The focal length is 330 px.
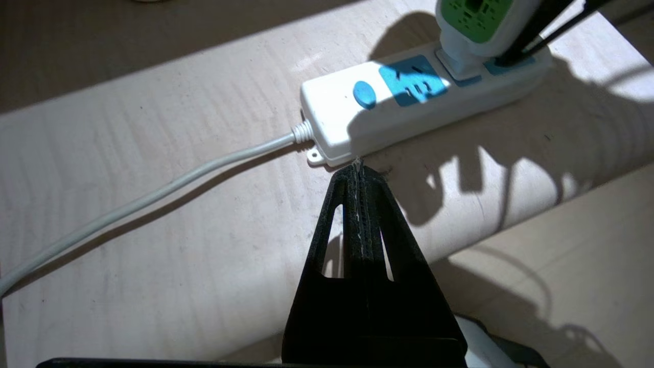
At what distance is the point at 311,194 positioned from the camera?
0.699ft

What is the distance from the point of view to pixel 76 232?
199mm

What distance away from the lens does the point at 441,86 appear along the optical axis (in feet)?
0.63

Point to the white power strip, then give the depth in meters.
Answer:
[409, 101], 0.190 meters

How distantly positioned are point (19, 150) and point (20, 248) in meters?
0.07

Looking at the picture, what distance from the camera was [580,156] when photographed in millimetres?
224

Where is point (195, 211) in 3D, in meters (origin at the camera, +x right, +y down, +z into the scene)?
(-0.083, 0.015, 0.208)

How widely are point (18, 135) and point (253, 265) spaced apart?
19.2 centimetres

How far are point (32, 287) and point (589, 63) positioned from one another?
0.41 meters

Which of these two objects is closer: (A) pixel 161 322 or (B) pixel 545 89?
(A) pixel 161 322

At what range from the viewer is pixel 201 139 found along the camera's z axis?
0.744 feet

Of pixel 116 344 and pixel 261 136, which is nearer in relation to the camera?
pixel 116 344

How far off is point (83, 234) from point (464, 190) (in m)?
0.24

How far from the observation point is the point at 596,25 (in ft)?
0.87

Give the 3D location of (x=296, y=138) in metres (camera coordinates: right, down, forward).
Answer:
(-0.020, -0.032, 0.216)

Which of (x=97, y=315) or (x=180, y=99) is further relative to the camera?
(x=180, y=99)

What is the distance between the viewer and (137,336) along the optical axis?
7.22 inches

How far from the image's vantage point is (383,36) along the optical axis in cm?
26.3
